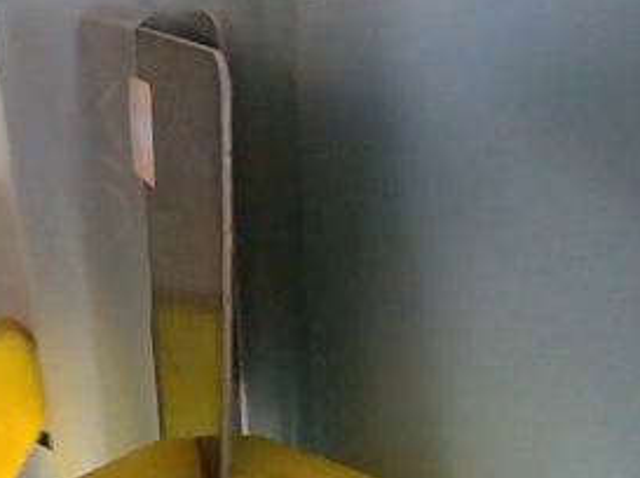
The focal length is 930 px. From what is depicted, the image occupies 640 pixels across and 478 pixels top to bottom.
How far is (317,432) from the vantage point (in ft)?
0.360

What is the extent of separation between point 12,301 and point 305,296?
0.098m

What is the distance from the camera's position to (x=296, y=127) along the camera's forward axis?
0.099m

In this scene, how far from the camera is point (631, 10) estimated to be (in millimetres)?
71

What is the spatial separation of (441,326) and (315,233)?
0.018 m

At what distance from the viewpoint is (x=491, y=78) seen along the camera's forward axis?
0.264 ft

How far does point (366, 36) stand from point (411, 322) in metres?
0.028

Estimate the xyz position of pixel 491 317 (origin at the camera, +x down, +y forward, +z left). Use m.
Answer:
(0.007, 0.087, -0.015)

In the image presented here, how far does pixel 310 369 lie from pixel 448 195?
31 mm

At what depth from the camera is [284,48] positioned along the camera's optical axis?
3.81 inches

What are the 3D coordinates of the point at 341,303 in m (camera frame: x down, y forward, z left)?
(0.007, 0.101, -0.002)

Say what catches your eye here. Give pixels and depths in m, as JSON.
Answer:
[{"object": "holder", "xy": [617, 282], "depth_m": 0.077}]

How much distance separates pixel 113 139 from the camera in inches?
4.81

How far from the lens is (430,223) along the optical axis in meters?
0.089

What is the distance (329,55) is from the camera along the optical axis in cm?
9.2
